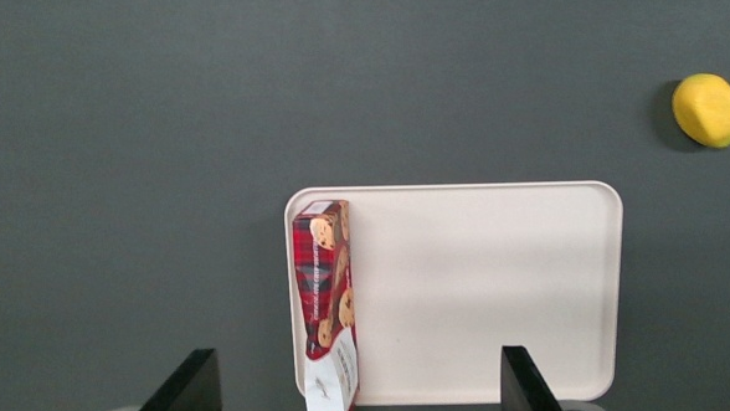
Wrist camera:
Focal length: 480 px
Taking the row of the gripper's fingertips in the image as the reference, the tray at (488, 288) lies above it.
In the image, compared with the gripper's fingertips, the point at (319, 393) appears lower.
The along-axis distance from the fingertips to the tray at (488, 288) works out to 0.36 metres.
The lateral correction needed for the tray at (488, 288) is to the right.
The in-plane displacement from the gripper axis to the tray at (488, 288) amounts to 0.12 metres to the right and 0.11 metres down.
